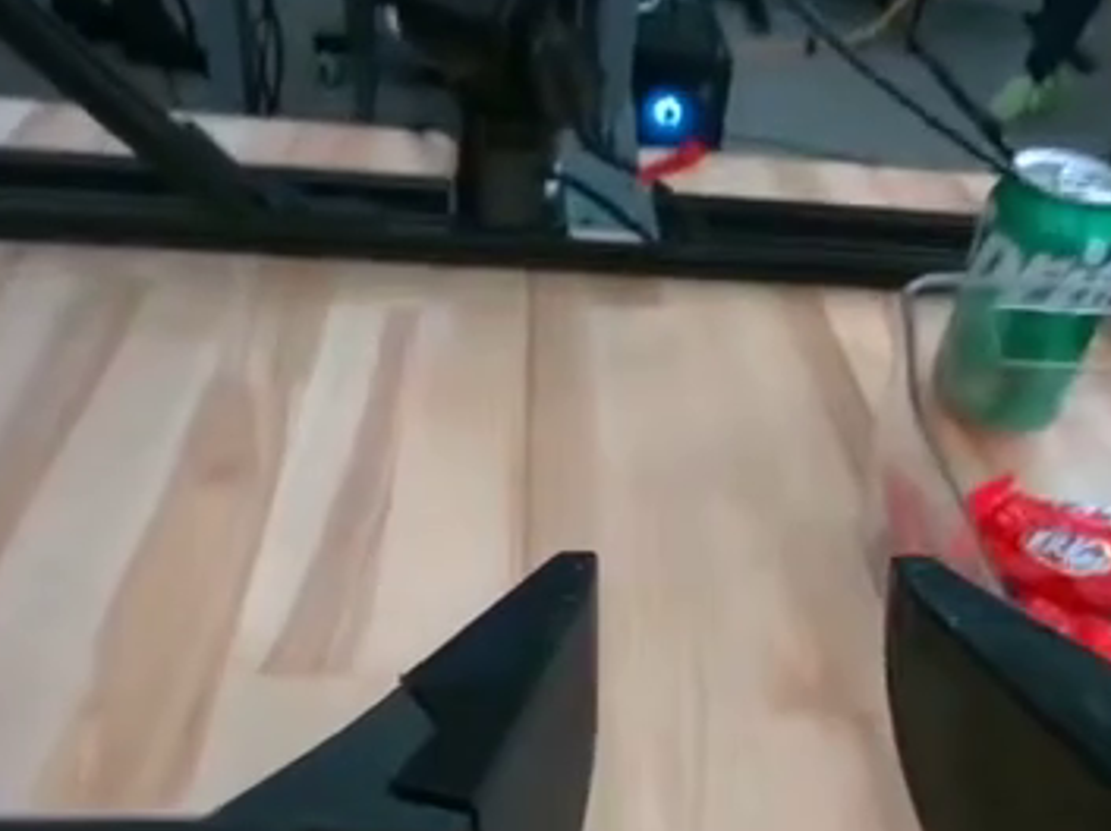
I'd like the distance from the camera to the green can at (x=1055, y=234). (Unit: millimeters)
431 millimeters.

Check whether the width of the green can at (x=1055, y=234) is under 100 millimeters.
Yep.

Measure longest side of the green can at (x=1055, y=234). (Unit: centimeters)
12.7 centimeters.

